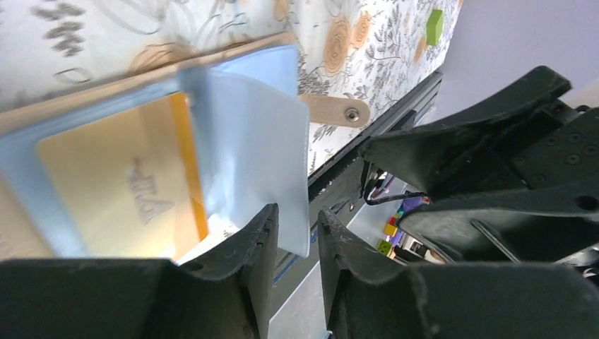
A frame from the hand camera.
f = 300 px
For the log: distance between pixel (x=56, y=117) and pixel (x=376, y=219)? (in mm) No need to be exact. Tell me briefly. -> ~598 mm
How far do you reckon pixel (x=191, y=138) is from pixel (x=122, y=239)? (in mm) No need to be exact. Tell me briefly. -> About 50 mm.
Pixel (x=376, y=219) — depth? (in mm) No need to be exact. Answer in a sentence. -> Pixel (x=376, y=219) sits about 632 mm away.
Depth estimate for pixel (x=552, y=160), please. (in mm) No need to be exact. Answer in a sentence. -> Its depth is about 165 mm.
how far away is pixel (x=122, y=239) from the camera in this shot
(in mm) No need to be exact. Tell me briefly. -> About 125 mm.
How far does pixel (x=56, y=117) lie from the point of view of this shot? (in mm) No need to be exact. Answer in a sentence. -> The camera is 92 mm from pixel (x=56, y=117).
